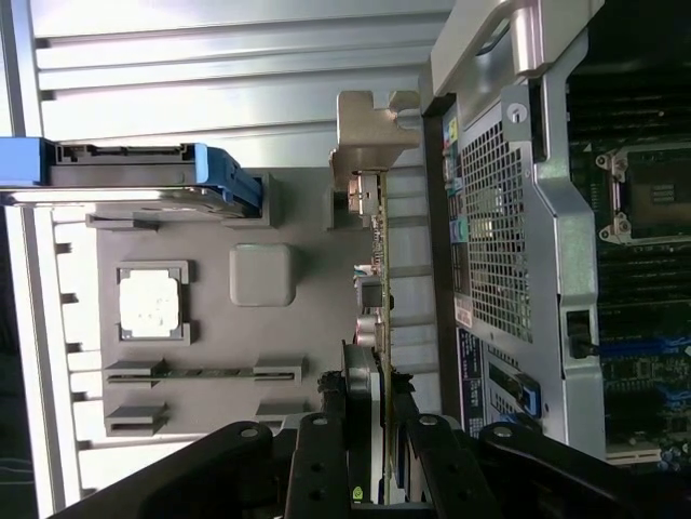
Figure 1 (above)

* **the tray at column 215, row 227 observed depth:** 330 millimeters
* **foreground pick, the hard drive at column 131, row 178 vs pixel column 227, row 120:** The hard drive at column 131, row 178
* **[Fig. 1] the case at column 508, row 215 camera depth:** 215 millimeters
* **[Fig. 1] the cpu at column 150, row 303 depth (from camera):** 316 millimeters
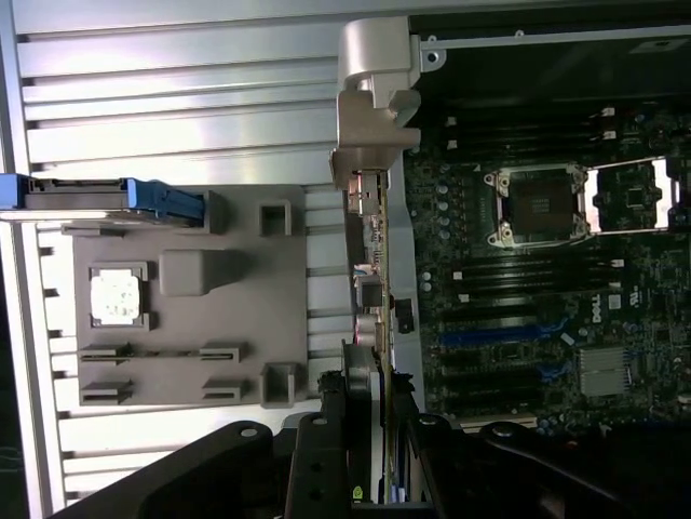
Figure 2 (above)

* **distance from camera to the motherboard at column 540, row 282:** 391 millimeters
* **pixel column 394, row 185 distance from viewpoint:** 255 millimeters
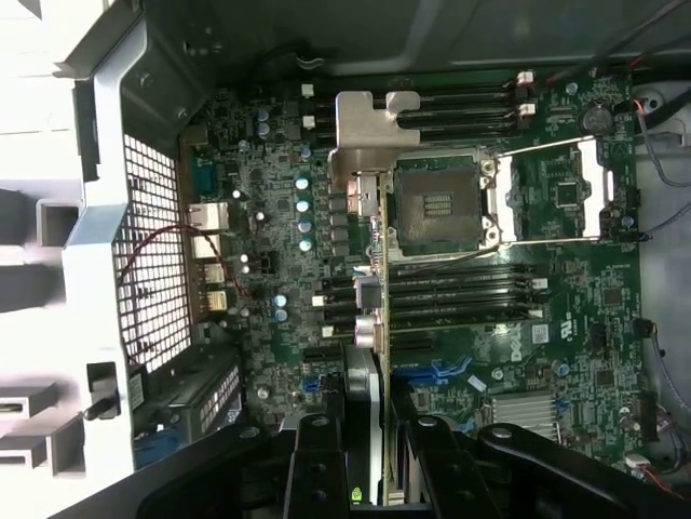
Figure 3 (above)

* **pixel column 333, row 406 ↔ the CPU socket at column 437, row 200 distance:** 197 millimeters
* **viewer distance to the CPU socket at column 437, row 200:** 290 millimeters
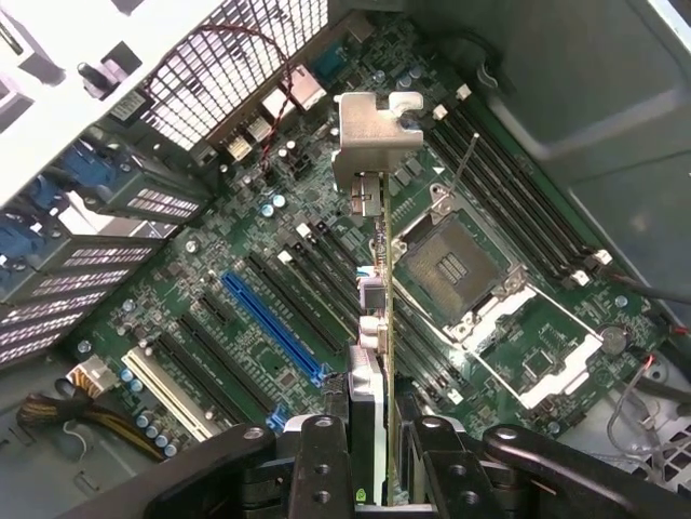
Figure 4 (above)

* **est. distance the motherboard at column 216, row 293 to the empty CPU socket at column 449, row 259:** 160 millimeters
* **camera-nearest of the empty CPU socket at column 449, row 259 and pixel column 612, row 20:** Pixel column 612, row 20
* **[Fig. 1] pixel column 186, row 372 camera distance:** 324 millimeters
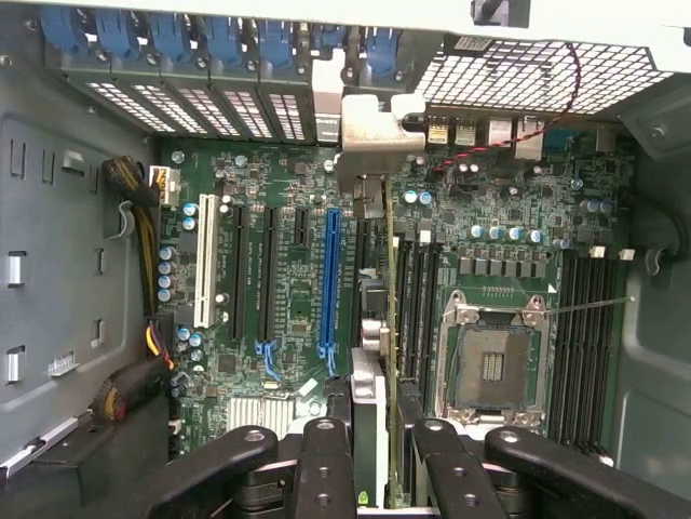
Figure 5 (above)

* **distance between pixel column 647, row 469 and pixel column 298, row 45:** 320 millimeters
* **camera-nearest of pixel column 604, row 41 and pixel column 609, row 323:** Pixel column 604, row 41
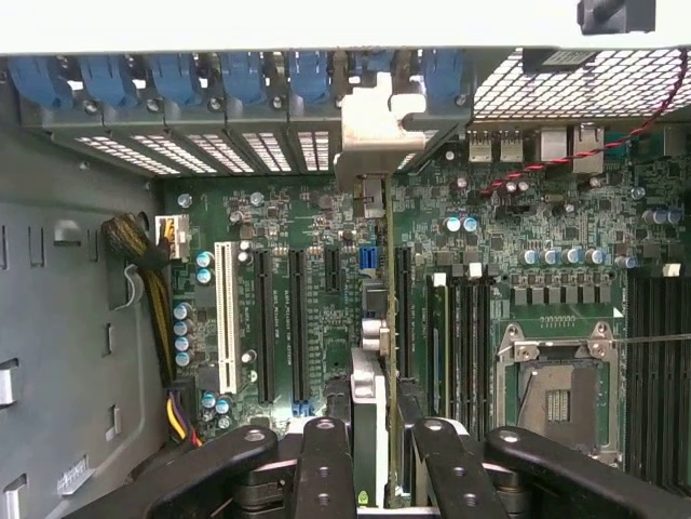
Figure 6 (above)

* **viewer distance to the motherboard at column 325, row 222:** 250 millimeters
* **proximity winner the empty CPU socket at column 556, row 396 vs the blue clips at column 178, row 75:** The blue clips
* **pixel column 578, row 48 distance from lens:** 103 millimeters
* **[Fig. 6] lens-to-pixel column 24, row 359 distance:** 140 millimeters
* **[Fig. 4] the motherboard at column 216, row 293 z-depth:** 287 millimeters
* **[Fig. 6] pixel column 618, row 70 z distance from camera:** 158 millimeters
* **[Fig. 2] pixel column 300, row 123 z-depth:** 401 millimeters
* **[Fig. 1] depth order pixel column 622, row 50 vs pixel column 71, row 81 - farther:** Pixel column 71, row 81
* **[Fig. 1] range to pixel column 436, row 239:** 322 millimeters
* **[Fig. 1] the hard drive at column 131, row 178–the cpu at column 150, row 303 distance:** 160 millimeters
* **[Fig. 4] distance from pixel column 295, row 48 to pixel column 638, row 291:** 246 millimeters
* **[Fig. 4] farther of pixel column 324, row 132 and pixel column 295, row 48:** Pixel column 324, row 132
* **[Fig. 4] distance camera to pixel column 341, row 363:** 290 millimeters
